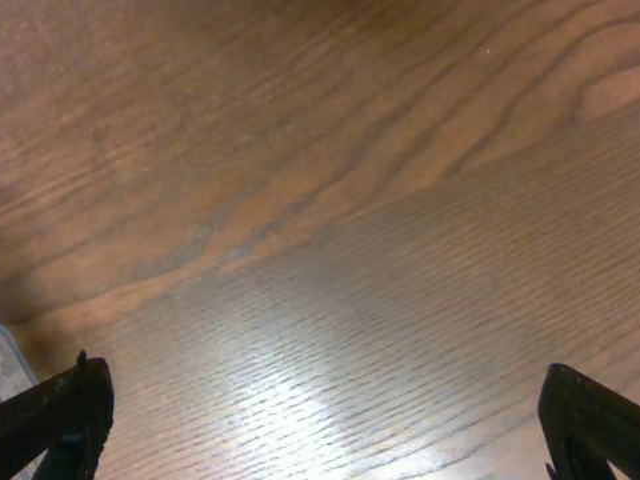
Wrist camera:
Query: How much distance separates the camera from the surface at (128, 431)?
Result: 27.1 cm
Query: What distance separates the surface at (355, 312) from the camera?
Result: 25.5 cm
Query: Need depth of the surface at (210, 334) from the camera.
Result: 26.0 cm
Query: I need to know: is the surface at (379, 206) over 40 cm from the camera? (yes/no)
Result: no
